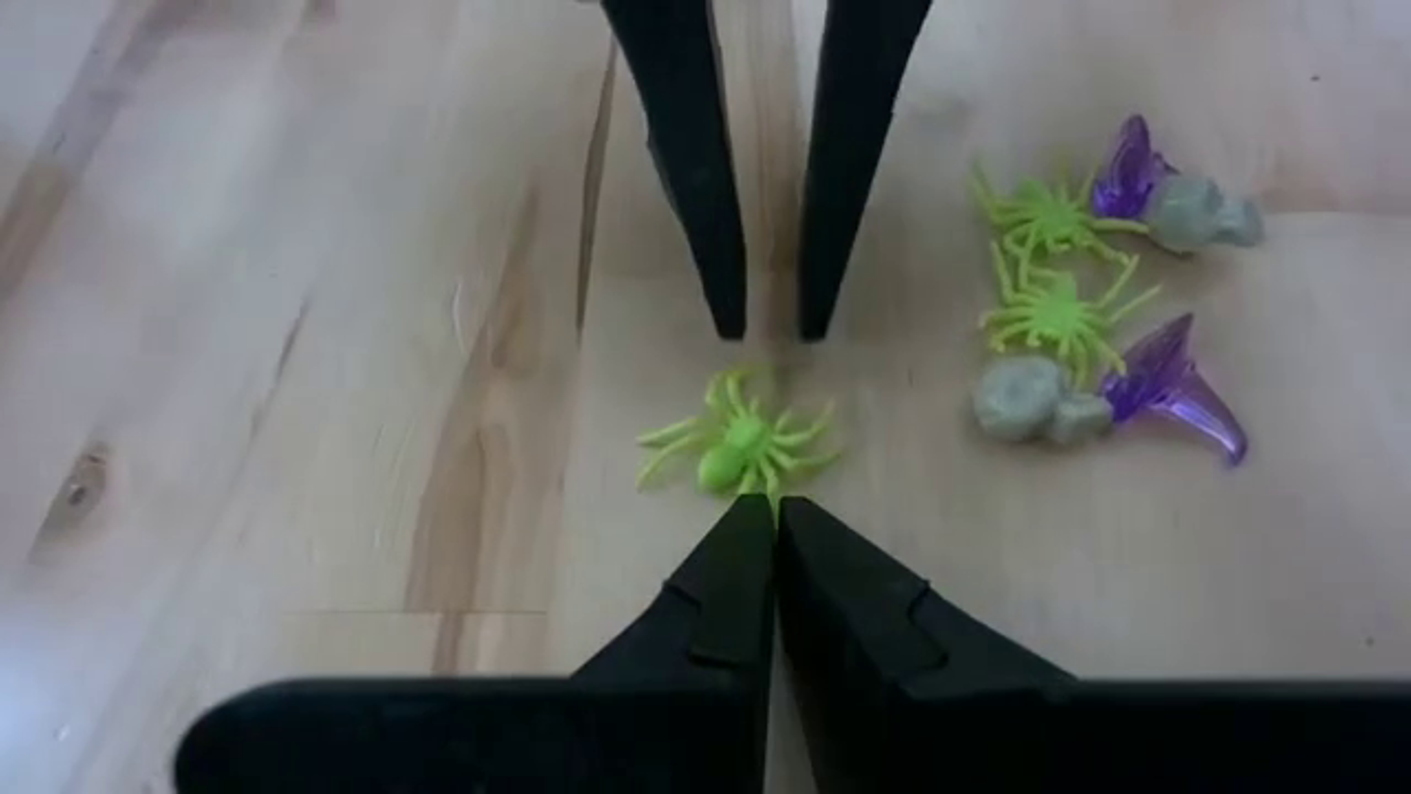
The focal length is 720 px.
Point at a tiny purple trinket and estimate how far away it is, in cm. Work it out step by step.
Position in the image: (1134, 173)
Edge pixels: (1110, 161), (1158, 184)
Apparent size = √((1158 − 1110)² + (184 − 161)²) = 53 px
True size ≈ 1.0 cm
Distance from the camera = focal length × true size ÷ apparent size = 720 × 1.0 ÷ 53 = 13.6 cm
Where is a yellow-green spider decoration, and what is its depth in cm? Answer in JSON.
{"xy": [752, 448], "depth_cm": 11.6}
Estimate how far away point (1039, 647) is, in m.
0.101
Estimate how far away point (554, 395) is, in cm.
12.5
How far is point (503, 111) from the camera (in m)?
0.163
